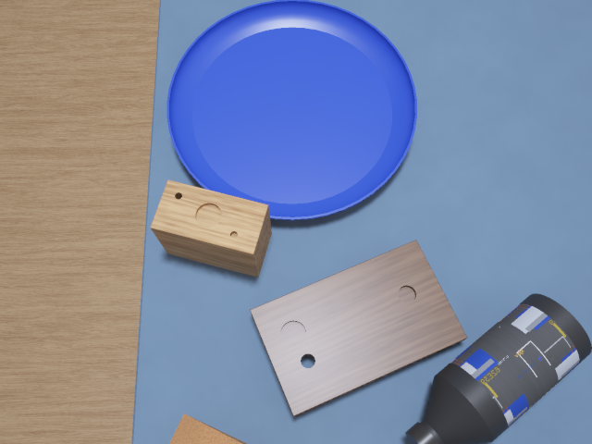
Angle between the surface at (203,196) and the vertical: 90 degrees
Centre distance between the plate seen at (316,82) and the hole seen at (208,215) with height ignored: 6.2 in
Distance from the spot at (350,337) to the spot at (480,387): 4.6 in
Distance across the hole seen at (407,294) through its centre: 0.6 in
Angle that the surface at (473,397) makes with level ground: 8 degrees
